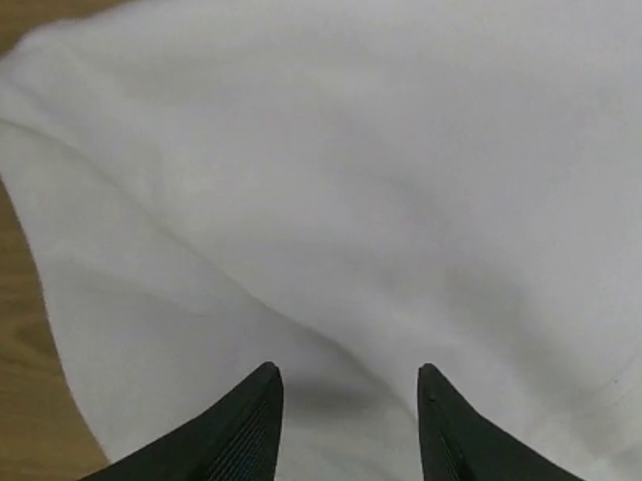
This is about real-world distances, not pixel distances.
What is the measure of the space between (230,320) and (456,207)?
0.235 ft

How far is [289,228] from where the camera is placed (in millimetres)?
176

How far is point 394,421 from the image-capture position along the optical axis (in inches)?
7.21

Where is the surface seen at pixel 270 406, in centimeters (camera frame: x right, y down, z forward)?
(-1.0, 3.4, 12.6)

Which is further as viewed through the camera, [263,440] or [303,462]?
[303,462]

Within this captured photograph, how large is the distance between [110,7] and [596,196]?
0.458 feet

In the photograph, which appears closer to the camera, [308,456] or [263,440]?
[263,440]

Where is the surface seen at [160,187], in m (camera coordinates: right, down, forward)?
(-0.043, -0.014, 0.176)

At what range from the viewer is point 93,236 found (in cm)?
17.8

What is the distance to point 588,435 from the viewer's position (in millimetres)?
182

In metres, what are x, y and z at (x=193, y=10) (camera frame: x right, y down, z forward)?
(-0.032, -0.059, 0.169)

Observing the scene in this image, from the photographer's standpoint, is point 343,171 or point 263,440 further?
point 343,171

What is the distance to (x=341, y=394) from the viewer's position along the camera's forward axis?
0.182 m

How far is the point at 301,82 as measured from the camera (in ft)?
0.560

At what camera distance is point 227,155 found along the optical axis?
174 mm

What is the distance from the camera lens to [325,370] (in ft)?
0.595

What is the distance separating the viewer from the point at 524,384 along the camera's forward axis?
0.593 feet

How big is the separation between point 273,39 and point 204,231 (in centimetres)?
5.4

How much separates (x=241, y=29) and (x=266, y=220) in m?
0.050

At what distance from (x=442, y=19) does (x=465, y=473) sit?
0.126 meters

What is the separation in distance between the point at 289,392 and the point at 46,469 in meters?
0.077
